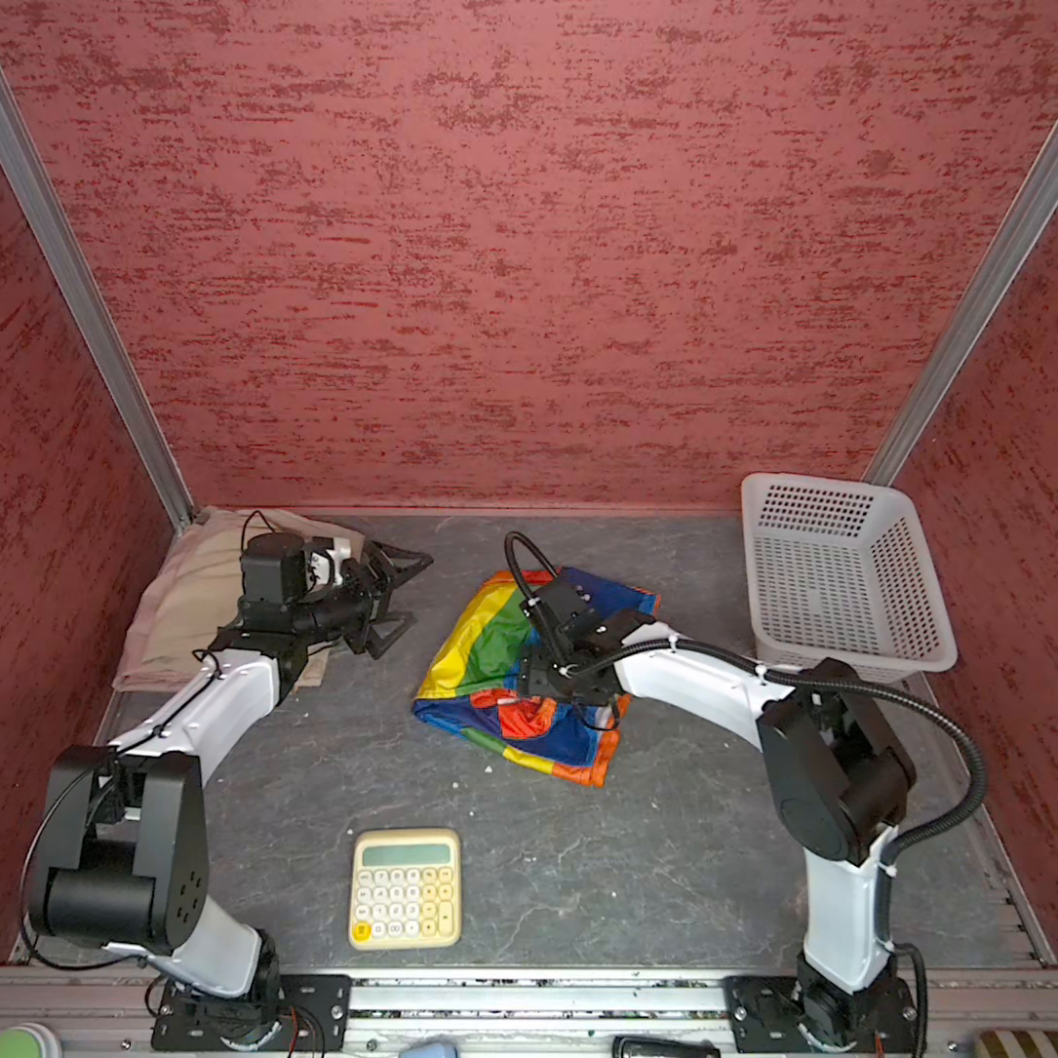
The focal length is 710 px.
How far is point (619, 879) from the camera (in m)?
0.852
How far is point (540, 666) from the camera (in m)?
0.883
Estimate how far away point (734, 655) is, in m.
0.612
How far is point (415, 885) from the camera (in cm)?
81.9
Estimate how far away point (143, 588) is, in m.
1.099
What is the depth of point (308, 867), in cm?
85.6
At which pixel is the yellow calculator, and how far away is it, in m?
(406, 884), 0.822 m
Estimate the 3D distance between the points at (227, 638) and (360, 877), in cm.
33.9
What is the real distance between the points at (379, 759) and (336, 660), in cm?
17.4
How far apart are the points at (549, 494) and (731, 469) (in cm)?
31.5
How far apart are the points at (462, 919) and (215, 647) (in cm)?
42.3
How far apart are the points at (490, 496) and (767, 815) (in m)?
0.682
